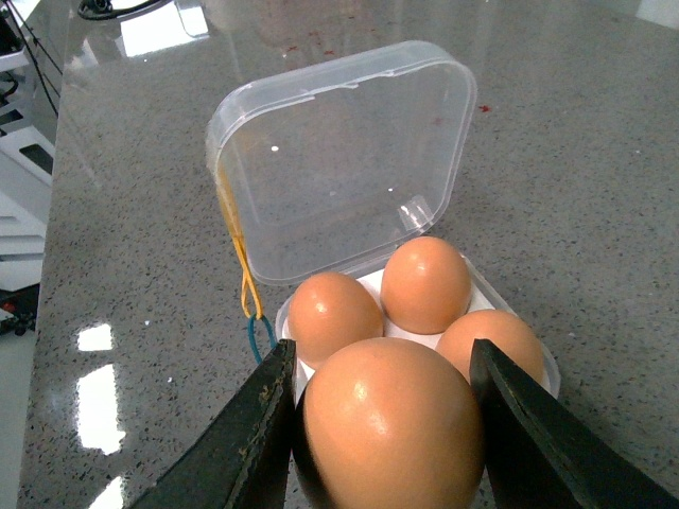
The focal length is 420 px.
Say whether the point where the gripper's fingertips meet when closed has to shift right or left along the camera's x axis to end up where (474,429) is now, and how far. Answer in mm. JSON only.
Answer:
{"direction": "right", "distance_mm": 18}

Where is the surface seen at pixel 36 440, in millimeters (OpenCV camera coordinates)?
(-145, 87, 200)

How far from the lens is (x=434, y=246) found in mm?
185

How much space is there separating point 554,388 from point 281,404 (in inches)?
4.89

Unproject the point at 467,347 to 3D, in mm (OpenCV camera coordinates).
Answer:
(47, 32, 155)

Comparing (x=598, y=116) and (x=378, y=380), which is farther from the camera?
(x=598, y=116)

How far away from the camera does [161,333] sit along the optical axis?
23.5 cm

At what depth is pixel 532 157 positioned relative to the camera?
12.64 inches

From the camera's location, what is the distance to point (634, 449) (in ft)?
0.57

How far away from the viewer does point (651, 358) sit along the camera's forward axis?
20.0 cm

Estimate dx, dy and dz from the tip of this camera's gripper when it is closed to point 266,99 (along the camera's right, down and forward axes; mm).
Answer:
(-30, -71, 27)

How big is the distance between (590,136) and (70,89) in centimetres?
54.9

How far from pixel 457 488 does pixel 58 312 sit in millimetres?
262

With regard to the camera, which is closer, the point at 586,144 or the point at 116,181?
the point at 586,144

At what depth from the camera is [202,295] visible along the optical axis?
252 mm

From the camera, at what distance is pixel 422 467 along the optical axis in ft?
0.23

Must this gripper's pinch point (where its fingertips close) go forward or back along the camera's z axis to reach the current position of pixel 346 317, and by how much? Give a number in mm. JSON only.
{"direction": "forward", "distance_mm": 66}

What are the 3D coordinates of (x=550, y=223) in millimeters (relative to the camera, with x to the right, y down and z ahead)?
(135, -24, 270)

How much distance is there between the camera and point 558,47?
442mm

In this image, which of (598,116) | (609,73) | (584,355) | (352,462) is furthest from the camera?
(609,73)

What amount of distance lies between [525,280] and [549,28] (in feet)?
1.27

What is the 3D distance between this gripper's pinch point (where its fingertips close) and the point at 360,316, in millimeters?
70

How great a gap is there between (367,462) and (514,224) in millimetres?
236

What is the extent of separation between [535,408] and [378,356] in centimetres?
2.9

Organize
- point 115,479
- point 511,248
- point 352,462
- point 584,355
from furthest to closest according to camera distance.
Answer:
1. point 511,248
2. point 584,355
3. point 115,479
4. point 352,462

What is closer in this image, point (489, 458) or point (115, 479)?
point (489, 458)

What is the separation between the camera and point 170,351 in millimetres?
227
